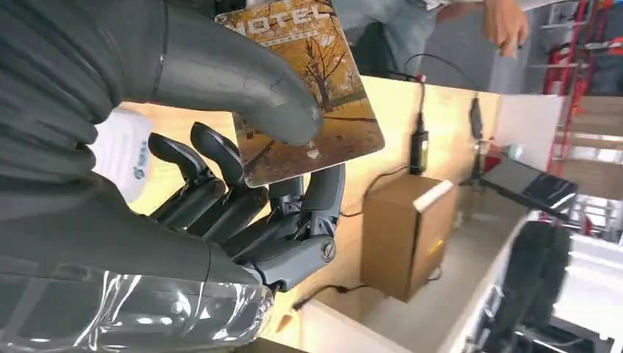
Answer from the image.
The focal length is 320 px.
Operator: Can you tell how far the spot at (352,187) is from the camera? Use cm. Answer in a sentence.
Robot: From the lens, the spot at (352,187) is about 60.4 cm away.
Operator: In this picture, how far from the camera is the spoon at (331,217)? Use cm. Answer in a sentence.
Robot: I'd need a view that shows the spoon, and this one doesn't.
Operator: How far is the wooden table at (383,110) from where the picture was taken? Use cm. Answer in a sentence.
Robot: The camera is separated from the wooden table at (383,110) by 62.1 cm.
